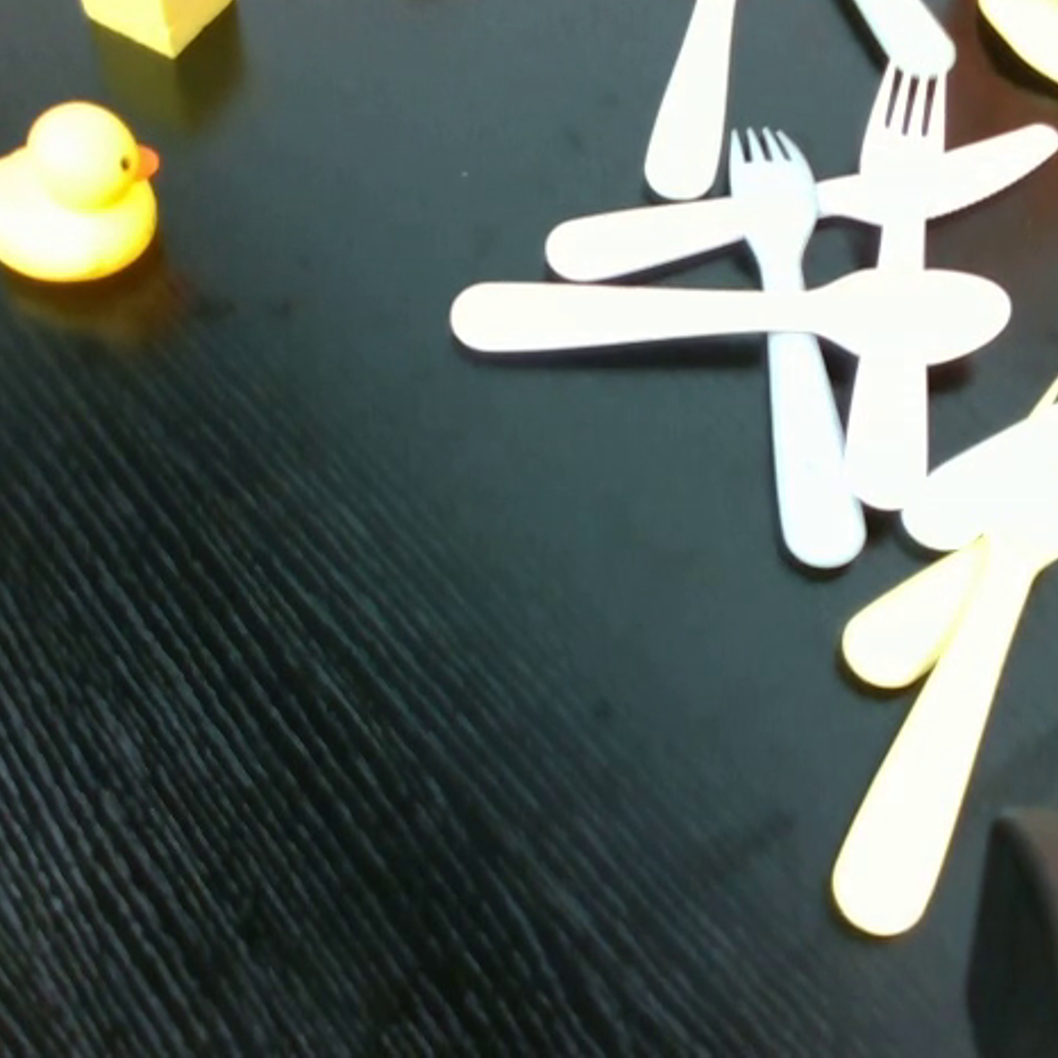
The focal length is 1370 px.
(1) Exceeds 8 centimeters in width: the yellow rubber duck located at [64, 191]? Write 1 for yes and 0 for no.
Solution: 0
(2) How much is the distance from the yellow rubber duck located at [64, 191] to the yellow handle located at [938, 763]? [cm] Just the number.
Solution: 27.4
